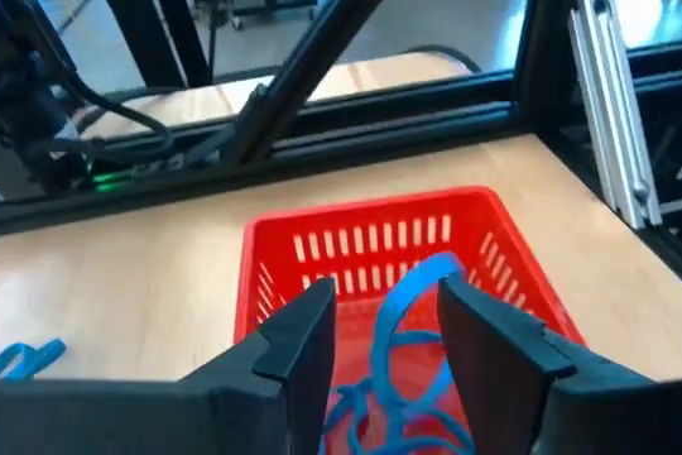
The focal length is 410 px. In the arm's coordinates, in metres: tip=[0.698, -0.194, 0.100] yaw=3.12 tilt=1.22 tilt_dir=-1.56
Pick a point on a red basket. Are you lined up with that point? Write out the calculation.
Red basket: at (356, 242)
Where the gripper would land, going straight down: (394, 433)
Error right in the picture ~ -0.012 m
Error up in the picture ~ 0.082 m
Picture right, in the arm's axes = (cos(yaw), sin(yaw)) = (cos(3.12), sin(3.12)) = (-1.000, 0.022)
Picture up, in the arm's axes = (-sin(yaw), cos(yaw)) = (-0.022, -1.000)
Move = error right * picture right + error up * picture up = -0.012 * (-1.000, 0.022) + 0.082 * (-0.022, -1.000) = (0.010, -0.082) m
Target = tip + move = (0.698, -0.194) + (0.010, -0.082) = (0.708, -0.276) m
Distance to move = sqrt(0.010**2 + (-0.082)**2) = 0.083 m
Lined up (within 0.02 m)? 0.083 >= 0.02, so no
